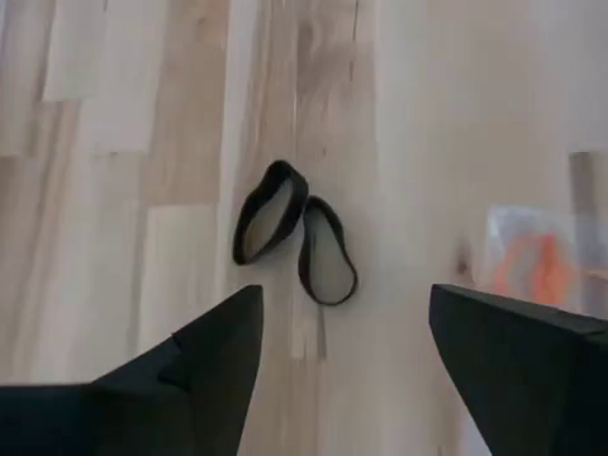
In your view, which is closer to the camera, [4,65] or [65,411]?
[65,411]

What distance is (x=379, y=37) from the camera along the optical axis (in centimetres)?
22.3

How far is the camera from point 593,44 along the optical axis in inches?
7.74

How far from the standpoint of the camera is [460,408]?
0.181 meters

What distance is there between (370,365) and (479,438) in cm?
5.6

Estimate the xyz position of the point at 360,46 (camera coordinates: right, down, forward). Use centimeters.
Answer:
(3.1, -10.0, 22.5)

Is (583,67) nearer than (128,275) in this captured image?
Yes

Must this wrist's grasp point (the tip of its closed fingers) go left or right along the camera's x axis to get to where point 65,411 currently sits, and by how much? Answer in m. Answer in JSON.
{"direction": "left", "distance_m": 0.032}

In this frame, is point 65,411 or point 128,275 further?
point 128,275

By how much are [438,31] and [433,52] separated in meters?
0.013

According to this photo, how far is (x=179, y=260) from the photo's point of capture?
8.89 inches

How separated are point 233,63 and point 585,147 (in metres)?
0.190

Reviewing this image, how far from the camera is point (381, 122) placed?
0.702 ft

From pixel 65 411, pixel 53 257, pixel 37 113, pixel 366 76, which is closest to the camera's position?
pixel 65 411

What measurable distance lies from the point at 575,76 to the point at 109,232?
0.854 feet

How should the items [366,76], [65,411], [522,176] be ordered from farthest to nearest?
[366,76]
[522,176]
[65,411]

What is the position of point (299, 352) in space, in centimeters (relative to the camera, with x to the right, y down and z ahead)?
(-0.2, 6.2, 20.2)

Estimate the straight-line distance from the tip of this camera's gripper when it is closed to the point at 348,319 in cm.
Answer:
9.5

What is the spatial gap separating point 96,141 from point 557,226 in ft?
0.851

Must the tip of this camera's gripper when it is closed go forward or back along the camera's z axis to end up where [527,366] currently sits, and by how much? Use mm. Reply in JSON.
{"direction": "back", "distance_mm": 42}

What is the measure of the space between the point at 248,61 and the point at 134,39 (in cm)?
8.2

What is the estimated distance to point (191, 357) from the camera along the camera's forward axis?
6.5 centimetres

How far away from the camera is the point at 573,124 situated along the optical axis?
19.2 cm

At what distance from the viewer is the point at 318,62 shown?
0.229 meters

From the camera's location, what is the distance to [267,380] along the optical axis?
0.665 feet

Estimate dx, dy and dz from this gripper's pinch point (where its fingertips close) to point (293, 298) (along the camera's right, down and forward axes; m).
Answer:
(-0.017, 0.017, 0.099)

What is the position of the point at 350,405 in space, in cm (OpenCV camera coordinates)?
(2.2, 8.4, 19.2)
